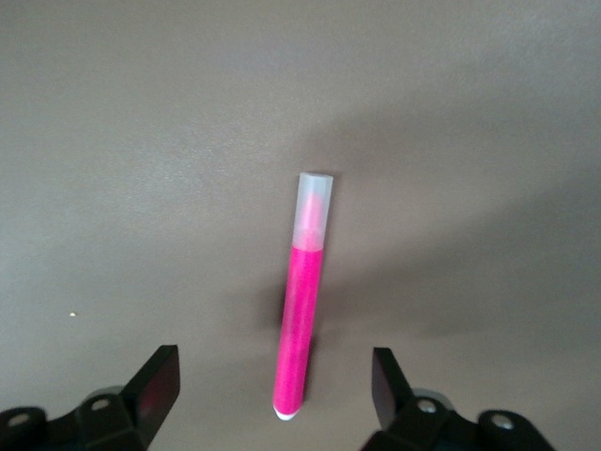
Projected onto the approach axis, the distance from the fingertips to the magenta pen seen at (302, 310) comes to 17 mm.
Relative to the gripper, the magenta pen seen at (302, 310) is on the right.
